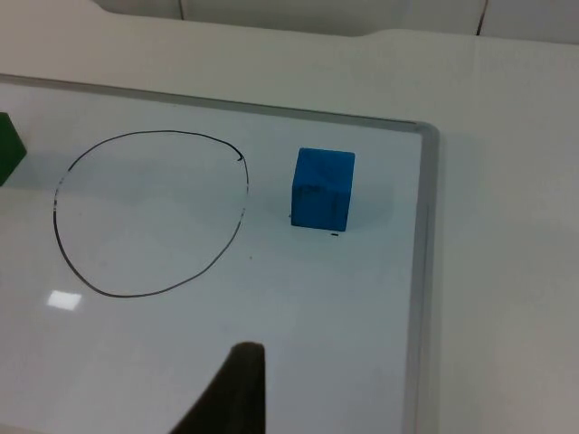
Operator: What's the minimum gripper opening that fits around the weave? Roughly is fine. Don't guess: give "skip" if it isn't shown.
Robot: skip
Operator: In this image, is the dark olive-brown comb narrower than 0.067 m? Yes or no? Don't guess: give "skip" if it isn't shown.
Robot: skip
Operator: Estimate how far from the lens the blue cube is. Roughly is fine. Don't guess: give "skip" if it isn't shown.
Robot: 0.45 m
